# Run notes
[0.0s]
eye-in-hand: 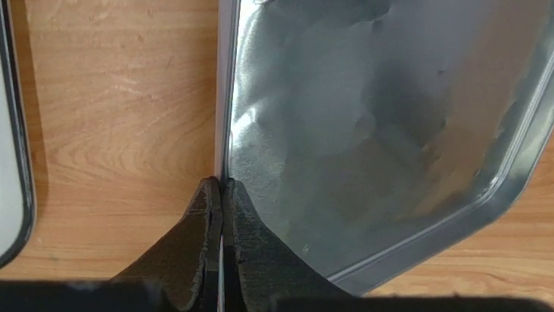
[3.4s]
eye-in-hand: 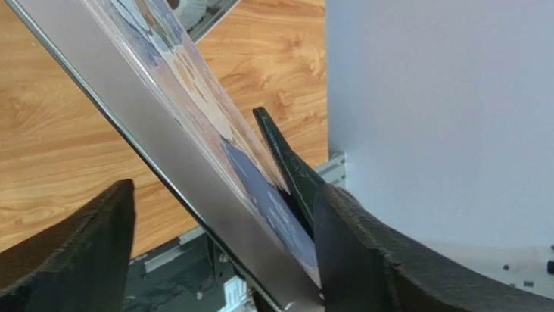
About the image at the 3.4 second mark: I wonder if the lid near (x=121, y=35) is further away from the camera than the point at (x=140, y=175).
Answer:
No.
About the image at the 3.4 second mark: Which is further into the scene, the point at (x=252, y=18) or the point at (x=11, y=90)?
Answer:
The point at (x=252, y=18) is further away.
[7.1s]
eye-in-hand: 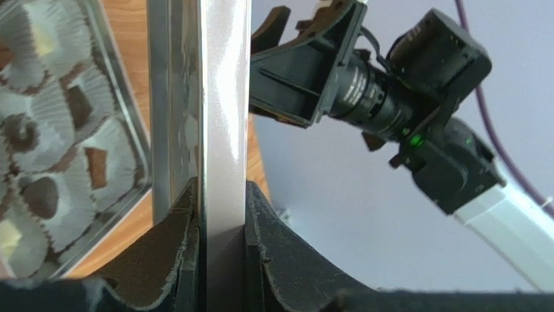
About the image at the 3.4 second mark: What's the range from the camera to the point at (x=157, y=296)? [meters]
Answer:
0.510 m or so.
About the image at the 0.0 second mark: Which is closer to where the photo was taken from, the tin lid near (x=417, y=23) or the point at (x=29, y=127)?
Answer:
The tin lid near (x=417, y=23) is closer.
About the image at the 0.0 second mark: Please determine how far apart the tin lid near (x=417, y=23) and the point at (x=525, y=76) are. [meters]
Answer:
It comes to 0.088 m.
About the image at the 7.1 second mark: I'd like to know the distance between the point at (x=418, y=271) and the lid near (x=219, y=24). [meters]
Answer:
Looks like 0.857 m.
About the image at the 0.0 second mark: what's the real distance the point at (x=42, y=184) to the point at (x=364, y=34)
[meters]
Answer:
roughly 0.183 m
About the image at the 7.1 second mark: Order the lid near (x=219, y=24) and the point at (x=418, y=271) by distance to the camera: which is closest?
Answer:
Should be the lid near (x=219, y=24).
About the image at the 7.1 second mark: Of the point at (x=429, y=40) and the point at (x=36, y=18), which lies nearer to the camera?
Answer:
Pretty sure it's the point at (x=36, y=18).
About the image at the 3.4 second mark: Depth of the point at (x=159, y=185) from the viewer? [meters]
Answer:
0.503 m or so.
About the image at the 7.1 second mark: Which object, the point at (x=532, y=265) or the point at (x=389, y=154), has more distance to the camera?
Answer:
The point at (x=389, y=154) is the farther one.
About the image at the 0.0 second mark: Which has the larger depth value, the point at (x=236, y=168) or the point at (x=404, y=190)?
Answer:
I think the point at (x=404, y=190).
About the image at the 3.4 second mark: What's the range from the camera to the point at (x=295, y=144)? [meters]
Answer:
Depth: 0.759 m.
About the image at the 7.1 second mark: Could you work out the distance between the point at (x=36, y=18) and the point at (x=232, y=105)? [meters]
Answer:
Close to 0.307 m.
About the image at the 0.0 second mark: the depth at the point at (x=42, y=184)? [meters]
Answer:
Approximately 0.252 m.
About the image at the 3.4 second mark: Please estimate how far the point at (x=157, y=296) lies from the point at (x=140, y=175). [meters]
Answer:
It's about 0.133 m.
